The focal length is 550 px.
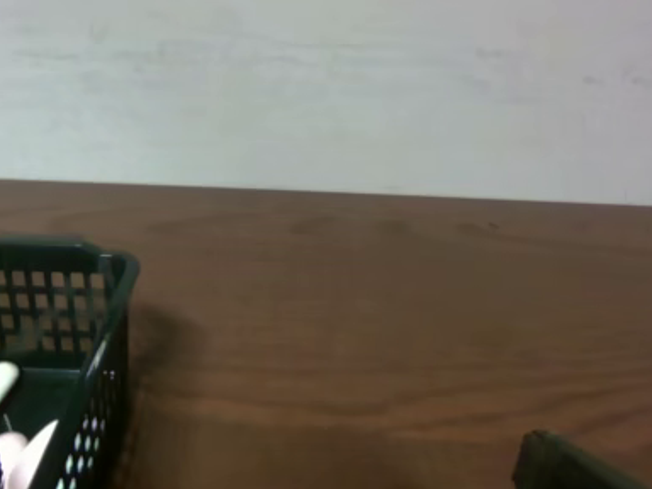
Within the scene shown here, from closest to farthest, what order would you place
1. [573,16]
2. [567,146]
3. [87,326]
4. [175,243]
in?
[87,326], [175,243], [573,16], [567,146]

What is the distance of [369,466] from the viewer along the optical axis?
301 mm

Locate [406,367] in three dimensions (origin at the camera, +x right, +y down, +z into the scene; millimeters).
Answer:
(53, 83, 376)

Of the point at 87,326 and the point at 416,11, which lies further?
the point at 416,11

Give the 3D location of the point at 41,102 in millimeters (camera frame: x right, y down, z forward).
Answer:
(-299, -150, 549)

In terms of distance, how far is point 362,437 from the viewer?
31.9cm

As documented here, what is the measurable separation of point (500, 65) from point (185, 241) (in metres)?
0.341

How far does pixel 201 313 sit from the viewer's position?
410mm

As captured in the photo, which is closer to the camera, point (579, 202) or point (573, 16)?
point (573, 16)

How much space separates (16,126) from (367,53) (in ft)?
1.238

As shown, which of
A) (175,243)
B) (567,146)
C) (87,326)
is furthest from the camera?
(567,146)

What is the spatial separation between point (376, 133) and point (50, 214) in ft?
1.133

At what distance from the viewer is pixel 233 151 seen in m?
0.588

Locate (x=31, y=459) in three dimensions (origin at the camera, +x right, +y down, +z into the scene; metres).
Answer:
(-0.152, 0.111, 0.263)

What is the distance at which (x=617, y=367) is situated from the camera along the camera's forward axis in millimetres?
395

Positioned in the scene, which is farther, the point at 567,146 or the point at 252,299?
the point at 567,146

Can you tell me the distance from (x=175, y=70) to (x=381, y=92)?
204mm

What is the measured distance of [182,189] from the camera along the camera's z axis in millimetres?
606

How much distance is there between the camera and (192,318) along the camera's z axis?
0.403 m

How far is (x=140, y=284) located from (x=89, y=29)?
26.5 cm

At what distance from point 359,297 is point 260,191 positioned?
222mm

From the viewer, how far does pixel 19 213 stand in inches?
20.82

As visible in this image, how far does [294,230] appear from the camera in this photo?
1.774 feet
